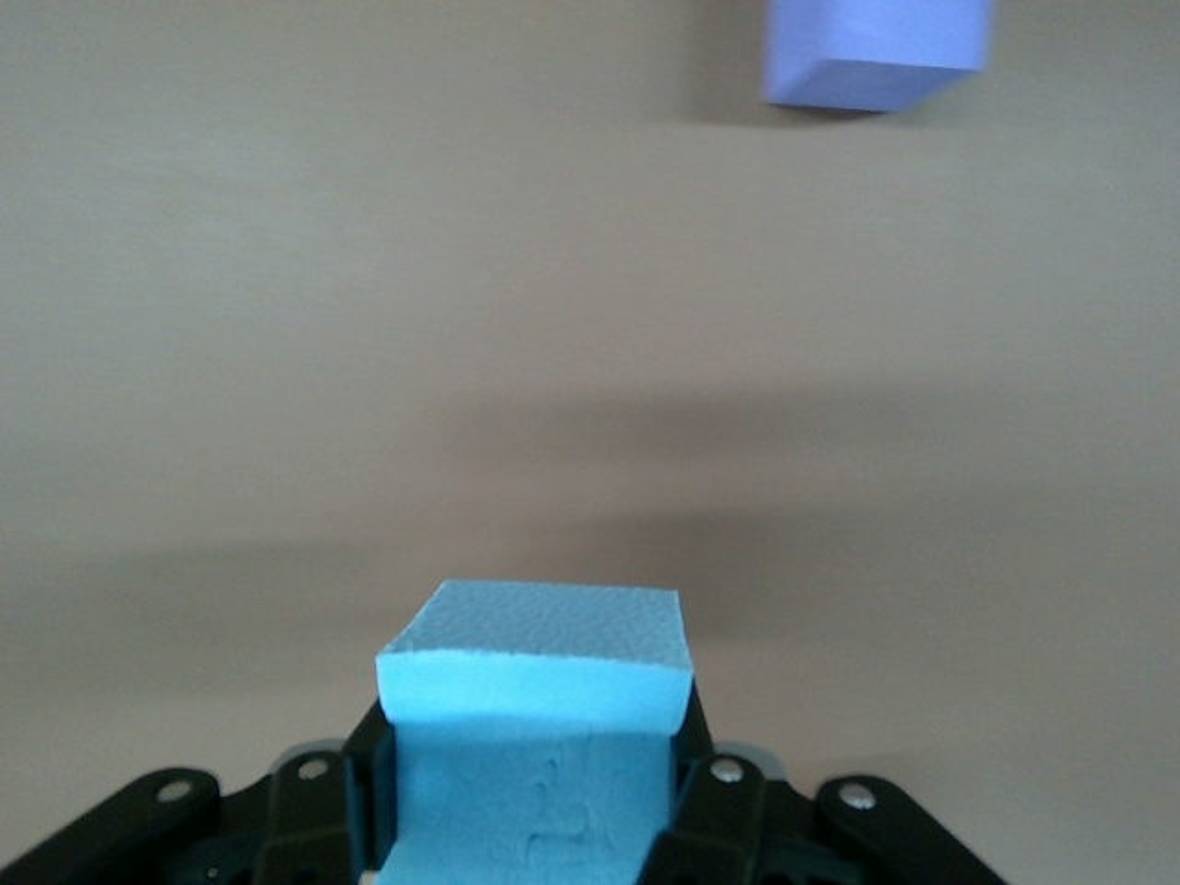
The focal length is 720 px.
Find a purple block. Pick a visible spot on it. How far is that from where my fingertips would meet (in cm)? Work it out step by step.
Where the fingertips would meet: at (547, 705), depth: about 16.4 cm
Purple block: at (837, 54), depth: about 25.0 cm
Ahead = object depth - fingertip depth = 25.0 - 16.4 = 8.6 cm
Right of the fingertips: about 9.7 cm
Down from the fingertips: about -19.8 cm
Distance = sqrt(ahead^2 + right^2 + down^2) = sqrt(8.6^2 + 9.7^2 + (-19.8)^2) = 23.7 cm
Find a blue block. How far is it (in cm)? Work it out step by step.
Position in the image: (535, 699)
Edge pixels: (397, 732), (673, 732)
Span in the image = 673 - 397 = 276 px
Real span: about 4.9 cm
Depth = focal length * real span / span in the image = 720 * 4.9 / 276 = 12.8 cm
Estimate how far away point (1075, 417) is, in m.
0.353
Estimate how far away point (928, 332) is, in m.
0.336
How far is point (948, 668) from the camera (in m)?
0.373
